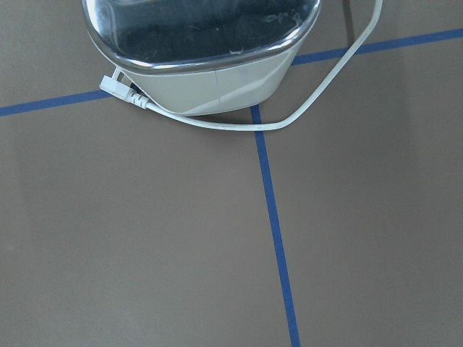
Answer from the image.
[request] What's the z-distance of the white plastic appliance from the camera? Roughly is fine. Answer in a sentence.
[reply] The camera sees the white plastic appliance at a depth of 205 millimeters.
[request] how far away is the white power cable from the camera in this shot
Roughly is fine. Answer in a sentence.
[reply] From the viewpoint of this photo, the white power cable is 357 millimeters away.
